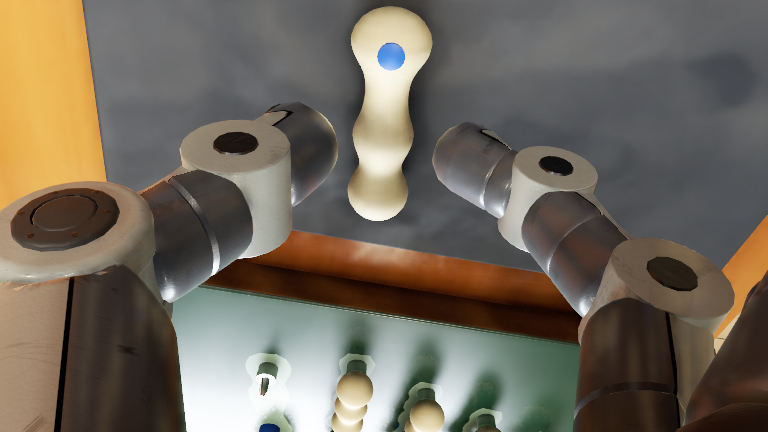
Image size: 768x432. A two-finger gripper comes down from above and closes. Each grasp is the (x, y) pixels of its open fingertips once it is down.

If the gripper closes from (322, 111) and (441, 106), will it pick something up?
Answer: Yes

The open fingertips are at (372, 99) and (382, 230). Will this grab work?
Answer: No

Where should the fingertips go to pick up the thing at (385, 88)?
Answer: [[325, 109], [442, 116]]

